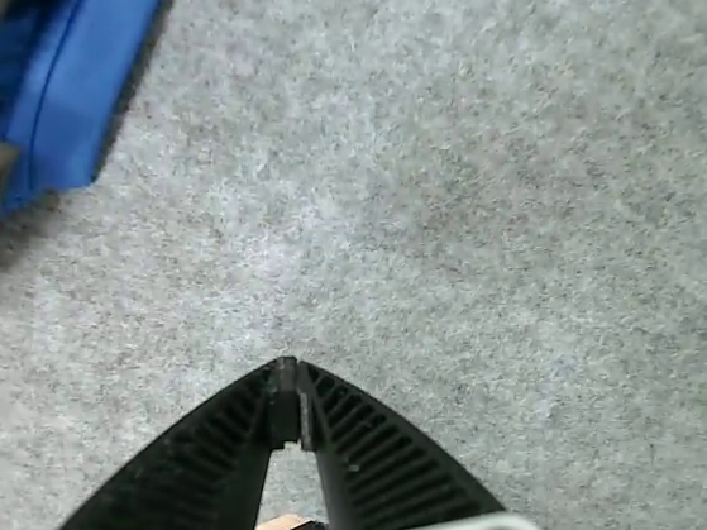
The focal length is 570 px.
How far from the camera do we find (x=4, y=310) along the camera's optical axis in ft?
0.59

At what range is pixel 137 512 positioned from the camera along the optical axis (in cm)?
8.0

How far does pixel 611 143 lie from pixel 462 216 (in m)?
0.04

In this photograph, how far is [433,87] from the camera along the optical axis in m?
0.15

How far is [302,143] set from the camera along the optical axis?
15.9 cm

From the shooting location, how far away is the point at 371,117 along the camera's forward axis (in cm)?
15.7

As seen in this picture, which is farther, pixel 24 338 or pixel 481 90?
pixel 24 338

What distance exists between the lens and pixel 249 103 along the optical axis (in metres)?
0.15

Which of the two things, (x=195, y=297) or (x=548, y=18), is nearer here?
(x=548, y=18)

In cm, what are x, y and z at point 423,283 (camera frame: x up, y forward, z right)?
(-0.6, 18.1, 2.2)

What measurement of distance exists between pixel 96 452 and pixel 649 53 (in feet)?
0.71

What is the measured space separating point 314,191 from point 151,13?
61mm

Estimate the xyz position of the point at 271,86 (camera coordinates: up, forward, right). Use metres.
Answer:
(0.047, 0.152, -0.022)

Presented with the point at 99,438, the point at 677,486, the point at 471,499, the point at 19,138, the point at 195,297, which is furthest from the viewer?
the point at 677,486

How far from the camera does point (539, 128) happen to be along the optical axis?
0.16 meters

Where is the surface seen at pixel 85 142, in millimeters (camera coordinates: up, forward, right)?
(32, 148, -70)

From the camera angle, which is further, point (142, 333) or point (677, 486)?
point (677, 486)

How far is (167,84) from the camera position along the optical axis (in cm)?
15.0

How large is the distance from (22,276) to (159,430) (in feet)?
0.23

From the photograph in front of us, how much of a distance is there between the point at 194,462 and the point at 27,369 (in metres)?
0.13

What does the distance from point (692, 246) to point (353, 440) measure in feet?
0.45

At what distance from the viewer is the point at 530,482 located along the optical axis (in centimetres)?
22.4

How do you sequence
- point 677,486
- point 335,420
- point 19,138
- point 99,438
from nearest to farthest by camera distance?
point 335,420 < point 19,138 < point 99,438 < point 677,486
